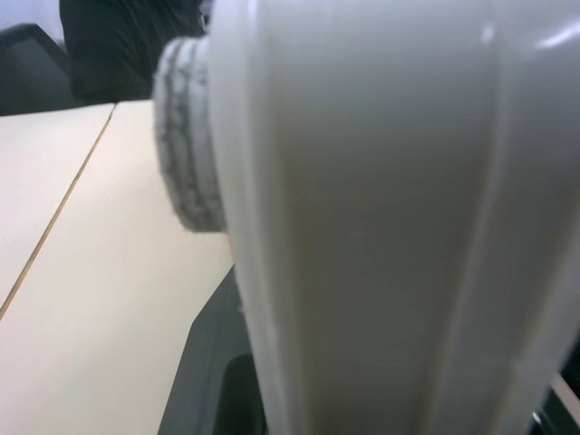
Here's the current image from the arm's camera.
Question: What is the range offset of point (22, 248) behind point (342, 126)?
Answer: 28.6 centimetres

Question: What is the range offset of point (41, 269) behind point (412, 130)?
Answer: 26.7 centimetres

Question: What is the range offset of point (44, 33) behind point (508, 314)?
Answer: 71.0 centimetres

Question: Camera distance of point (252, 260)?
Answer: 4.8 centimetres

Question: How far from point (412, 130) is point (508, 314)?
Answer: 2.9 centimetres

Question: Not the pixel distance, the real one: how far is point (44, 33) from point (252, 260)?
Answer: 97.1 centimetres

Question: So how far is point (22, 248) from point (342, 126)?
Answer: 38.4 centimetres

